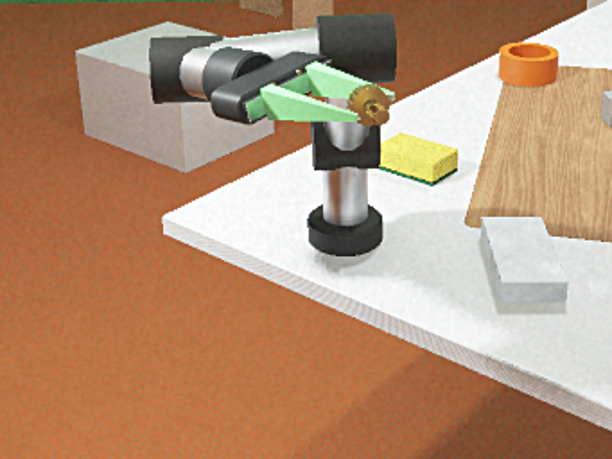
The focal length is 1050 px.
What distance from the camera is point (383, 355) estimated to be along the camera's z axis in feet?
7.66

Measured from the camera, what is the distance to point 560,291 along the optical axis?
4.016ft

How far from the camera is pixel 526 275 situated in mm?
1235

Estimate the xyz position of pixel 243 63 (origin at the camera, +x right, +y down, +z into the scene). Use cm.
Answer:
(-6.5, -17.2, 107.6)

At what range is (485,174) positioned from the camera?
1.54 meters

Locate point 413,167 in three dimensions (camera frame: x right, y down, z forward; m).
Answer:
(0.157, -0.090, 1.518)

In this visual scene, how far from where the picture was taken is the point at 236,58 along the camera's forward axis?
1.08 m

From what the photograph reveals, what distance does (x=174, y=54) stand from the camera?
1152mm

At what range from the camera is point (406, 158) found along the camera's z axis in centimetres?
152.1

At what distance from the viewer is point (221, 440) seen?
209.2 cm

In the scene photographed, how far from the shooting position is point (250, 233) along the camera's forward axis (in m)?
1.39
